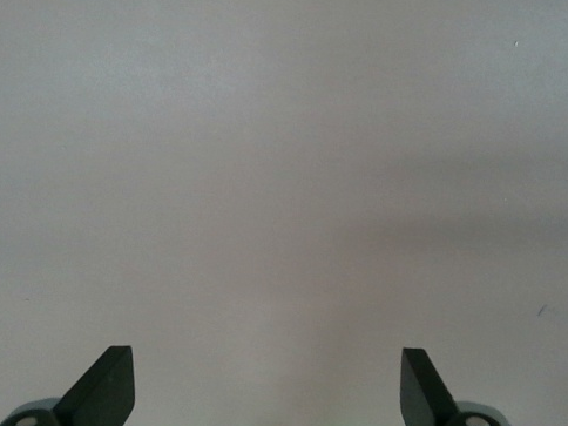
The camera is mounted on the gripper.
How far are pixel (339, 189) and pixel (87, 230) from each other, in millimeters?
About 370 millimeters.
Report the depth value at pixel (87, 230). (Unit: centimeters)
About 66.8 centimeters.
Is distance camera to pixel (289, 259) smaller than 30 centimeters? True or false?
False.
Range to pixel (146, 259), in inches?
About 26.5 inches.
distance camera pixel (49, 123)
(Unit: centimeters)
About 63.5 centimeters.
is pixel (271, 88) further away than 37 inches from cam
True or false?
False.
